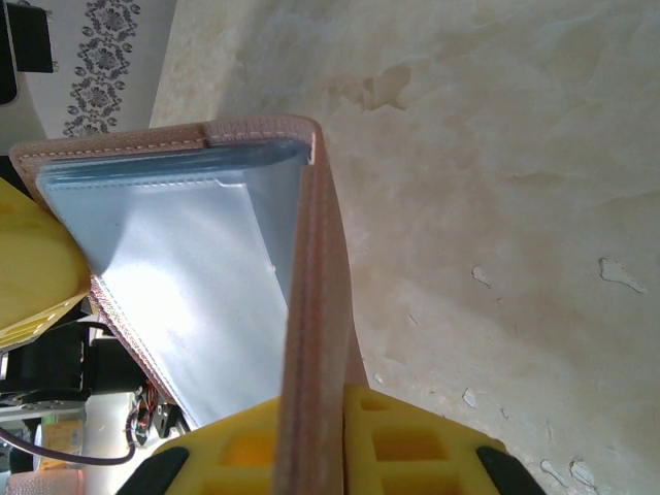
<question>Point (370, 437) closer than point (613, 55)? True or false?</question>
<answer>true</answer>
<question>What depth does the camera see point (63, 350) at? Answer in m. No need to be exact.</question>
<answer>About 0.41 m from the camera.</answer>
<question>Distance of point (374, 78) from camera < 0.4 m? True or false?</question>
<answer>true</answer>
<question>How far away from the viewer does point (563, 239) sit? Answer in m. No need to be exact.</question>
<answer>Around 0.16 m.</answer>
